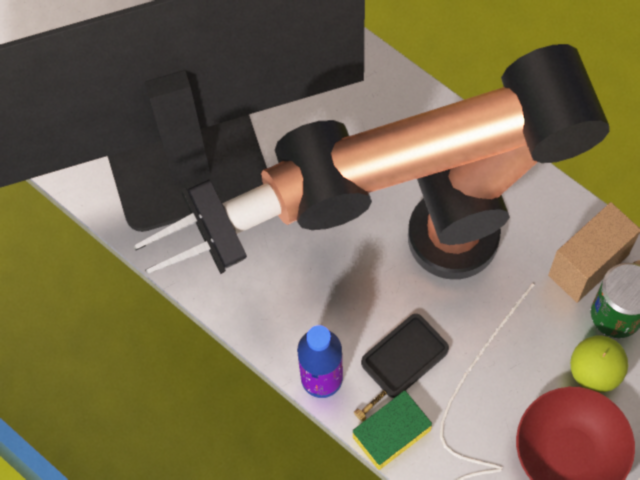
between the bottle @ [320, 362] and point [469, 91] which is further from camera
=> point [469, 91]
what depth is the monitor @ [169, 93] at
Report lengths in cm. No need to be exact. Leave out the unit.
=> 182
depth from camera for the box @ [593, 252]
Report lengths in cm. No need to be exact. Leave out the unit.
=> 192
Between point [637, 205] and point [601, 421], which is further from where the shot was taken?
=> point [637, 205]
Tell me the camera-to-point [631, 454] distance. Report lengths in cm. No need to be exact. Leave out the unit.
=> 187
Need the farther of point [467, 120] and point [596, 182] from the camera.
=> point [596, 182]
